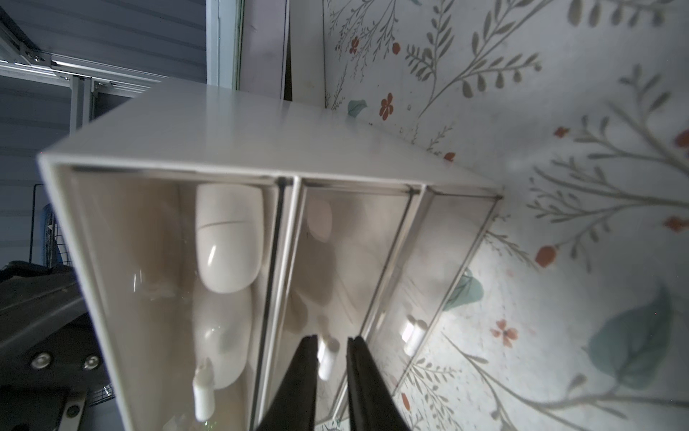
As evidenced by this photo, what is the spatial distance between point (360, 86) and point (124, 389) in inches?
8.81

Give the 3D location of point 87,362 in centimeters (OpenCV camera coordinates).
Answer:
(-13.5, 7.7, 13.2)

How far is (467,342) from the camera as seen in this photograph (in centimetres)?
12.5

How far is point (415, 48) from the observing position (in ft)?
0.511

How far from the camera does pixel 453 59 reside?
5.19 inches

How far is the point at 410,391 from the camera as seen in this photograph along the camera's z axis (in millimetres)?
160

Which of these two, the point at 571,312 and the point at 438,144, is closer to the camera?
the point at 571,312

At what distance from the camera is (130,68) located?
1.813ft

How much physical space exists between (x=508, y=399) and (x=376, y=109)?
18.1 cm

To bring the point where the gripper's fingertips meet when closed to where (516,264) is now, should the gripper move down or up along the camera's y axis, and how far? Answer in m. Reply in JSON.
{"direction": "up", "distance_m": 0.029}

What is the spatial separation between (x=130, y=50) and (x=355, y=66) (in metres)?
0.565

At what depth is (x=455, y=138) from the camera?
0.131 m

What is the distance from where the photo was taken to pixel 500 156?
111 mm

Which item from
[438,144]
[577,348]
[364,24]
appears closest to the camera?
[577,348]

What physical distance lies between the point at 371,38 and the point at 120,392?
0.240 metres

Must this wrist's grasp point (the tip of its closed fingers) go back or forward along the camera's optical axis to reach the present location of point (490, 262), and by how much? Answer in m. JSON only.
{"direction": "forward", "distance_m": 0.020}

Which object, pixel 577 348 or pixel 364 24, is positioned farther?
pixel 364 24

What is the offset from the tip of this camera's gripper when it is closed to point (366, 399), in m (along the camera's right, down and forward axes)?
(0.008, -0.005, -0.032)

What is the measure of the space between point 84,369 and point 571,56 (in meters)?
0.264

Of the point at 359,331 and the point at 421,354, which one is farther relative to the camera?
the point at 421,354

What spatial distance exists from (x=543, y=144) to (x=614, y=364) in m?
0.074

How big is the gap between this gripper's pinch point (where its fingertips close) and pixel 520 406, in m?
0.085

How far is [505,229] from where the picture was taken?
109mm

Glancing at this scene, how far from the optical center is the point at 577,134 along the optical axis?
87 millimetres

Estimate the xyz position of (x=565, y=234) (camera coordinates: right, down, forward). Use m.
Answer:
(0.087, 0.008, 0.090)

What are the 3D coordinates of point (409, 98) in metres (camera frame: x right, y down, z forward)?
(0.050, -0.070, 0.161)

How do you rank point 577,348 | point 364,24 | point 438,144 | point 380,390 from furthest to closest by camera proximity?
point 364,24 → point 438,144 → point 577,348 → point 380,390
